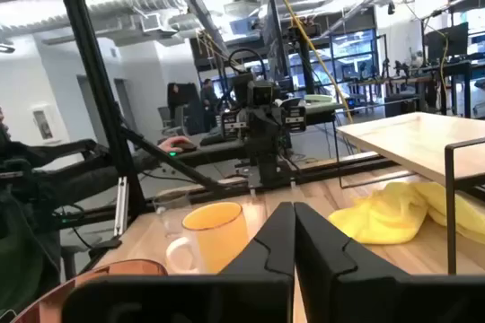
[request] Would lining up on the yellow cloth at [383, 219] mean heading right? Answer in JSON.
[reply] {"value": true}
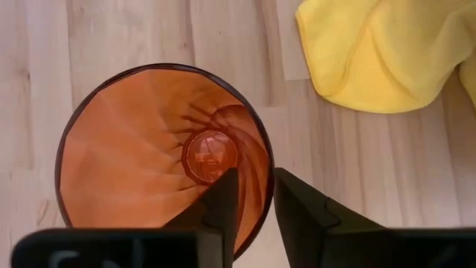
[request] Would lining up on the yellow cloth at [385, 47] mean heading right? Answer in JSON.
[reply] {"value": true}
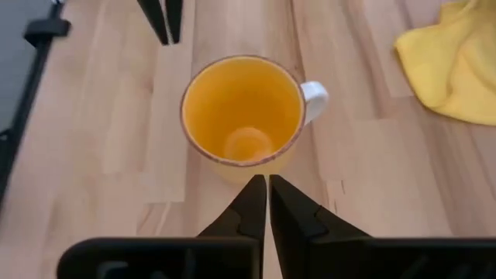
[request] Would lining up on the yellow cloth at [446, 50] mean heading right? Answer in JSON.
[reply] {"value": true}
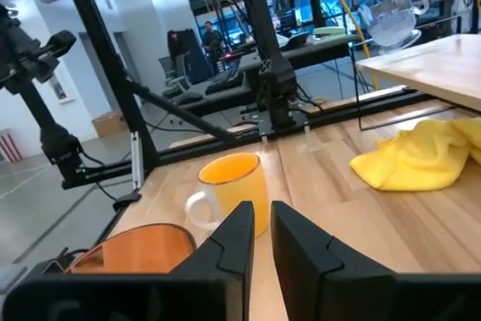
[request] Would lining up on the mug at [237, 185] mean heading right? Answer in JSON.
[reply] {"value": false}
